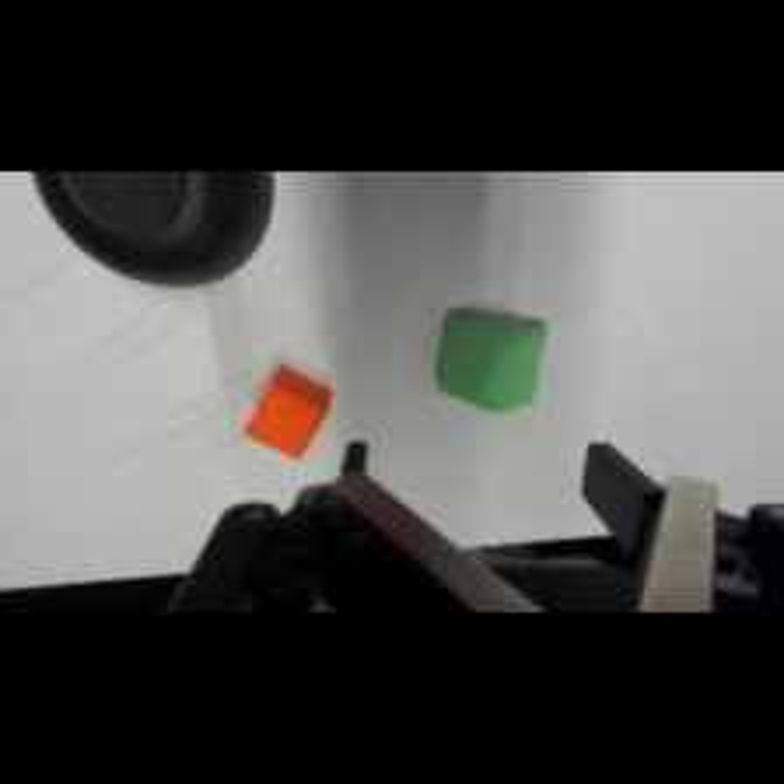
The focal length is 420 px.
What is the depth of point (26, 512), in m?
0.44
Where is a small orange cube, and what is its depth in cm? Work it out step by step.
Location: (288, 411)
Endpoints: (274, 445), (307, 379)
Apparent size = √((307 − 274)² + (445 − 379)²) = 74 px
Physical size ≈ 6.6 cm
Distance = focal length × physical size ÷ apparent size = 420 × 6.6 ÷ 74 = 37.5 cm
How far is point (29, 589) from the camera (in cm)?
51.5
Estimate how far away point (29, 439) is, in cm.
41.2
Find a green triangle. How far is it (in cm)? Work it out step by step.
Location: (491, 355)
Endpoints: (437, 350), (537, 369)
Apparent size = √((537 − 437)² + (369 − 350)²) = 102 px
Physical size ≈ 9.2 cm
Distance = focal length × physical size ÷ apparent size = 420 × 9.2 ÷ 102 = 37.9 cm
